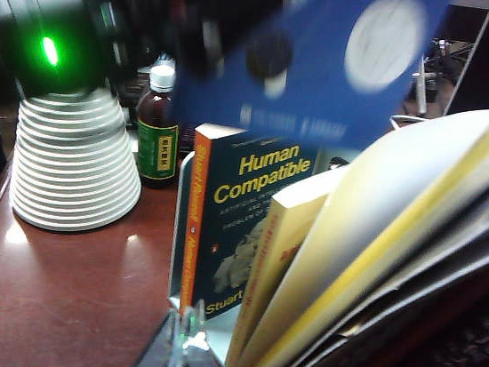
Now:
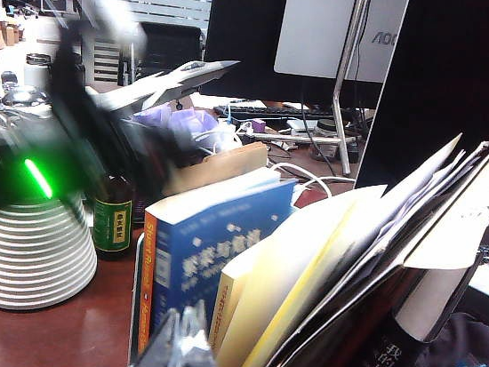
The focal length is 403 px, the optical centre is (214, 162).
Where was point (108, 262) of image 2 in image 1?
[152, 190]
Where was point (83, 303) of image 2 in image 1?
[125, 229]
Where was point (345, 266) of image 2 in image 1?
[486, 197]
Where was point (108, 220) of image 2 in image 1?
[153, 145]
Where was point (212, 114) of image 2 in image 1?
hidden
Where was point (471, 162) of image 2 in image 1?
out of view
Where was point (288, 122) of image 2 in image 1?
hidden
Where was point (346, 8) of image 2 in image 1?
out of view
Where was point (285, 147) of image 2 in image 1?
hidden
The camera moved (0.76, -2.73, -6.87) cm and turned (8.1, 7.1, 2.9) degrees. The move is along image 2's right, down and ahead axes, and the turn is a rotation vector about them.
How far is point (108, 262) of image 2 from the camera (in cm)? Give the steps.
In image 1: (152, 190)
Lens distortion: small
Corrected for the turn = (152, 190) rotated by (-8.1, -7.1, -2.9) degrees = (101, 254)
Parallax in y = 254 - 262 = -8 px, too small to triangulate
Estimated depth: about 64.0 cm
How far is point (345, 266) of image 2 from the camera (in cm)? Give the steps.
In image 1: (486, 197)
Lens distortion: small
Corrected for the turn = (486, 197) rotated by (-8.1, -7.1, -2.9) degrees = (426, 239)
Parallax in x = 426 - 345 = 81 px
Pixels from centre = 426 - 214 = 212 px
Depth = (focal length * move right - pixels from centre * move ahead) / parallax = (403 * 0.76 - 212 * (-6.87)) / 81 = (306.28 - (-1456.44)) / 81 = 1762.72 / 81 = 21.8 cm
